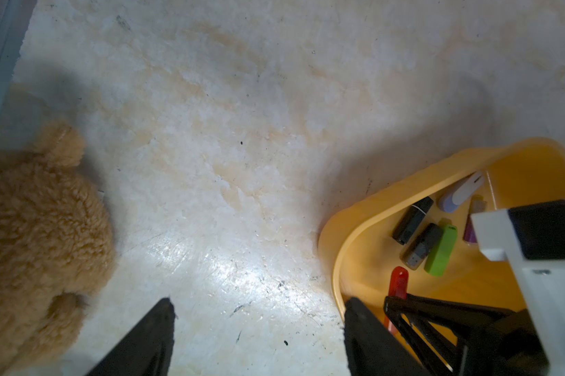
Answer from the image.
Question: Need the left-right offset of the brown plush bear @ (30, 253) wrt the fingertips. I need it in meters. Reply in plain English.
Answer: The lateral move that lines the hand up with the brown plush bear @ (30, 253) is 0.147 meters left.

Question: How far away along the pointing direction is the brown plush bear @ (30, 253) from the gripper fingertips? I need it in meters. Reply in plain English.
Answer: The remaining forward travel before the fingers are even with the brown plush bear @ (30, 253) is 0.046 meters.

